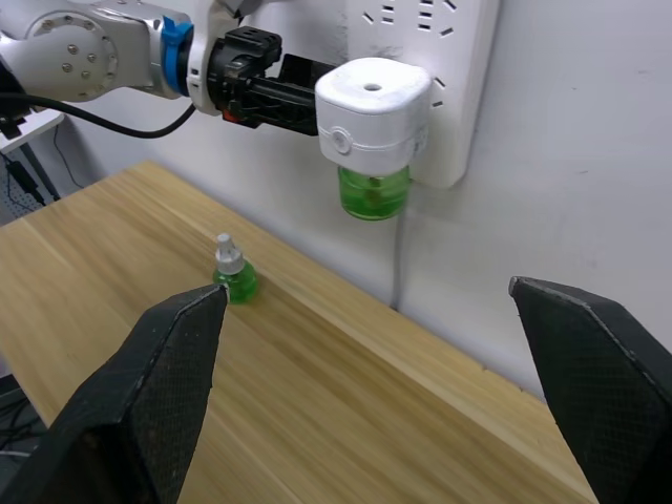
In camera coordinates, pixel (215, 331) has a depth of 4 in.
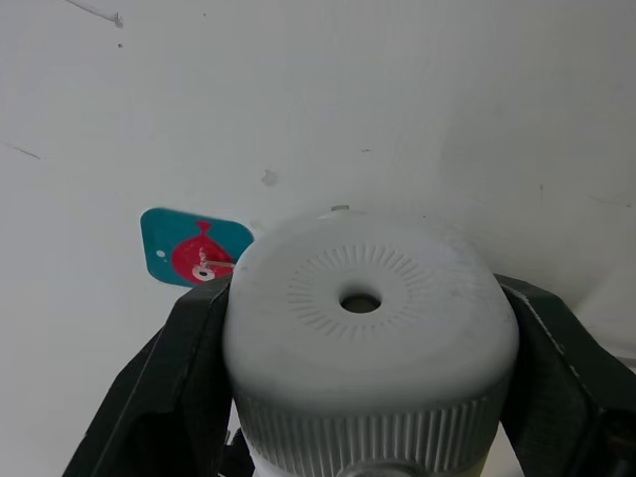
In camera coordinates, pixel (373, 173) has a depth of 10 in.
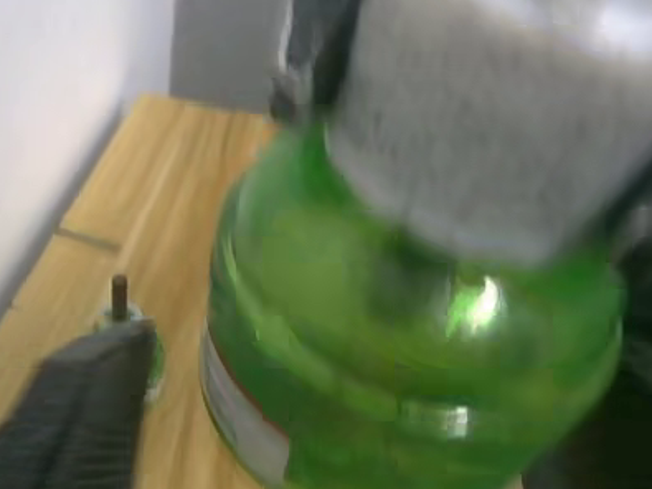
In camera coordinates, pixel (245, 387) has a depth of 3 in.
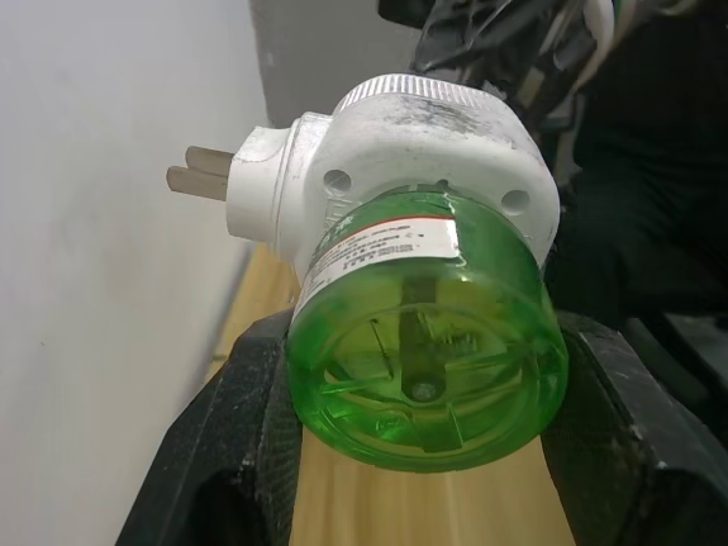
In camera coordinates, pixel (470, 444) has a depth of 3 in.
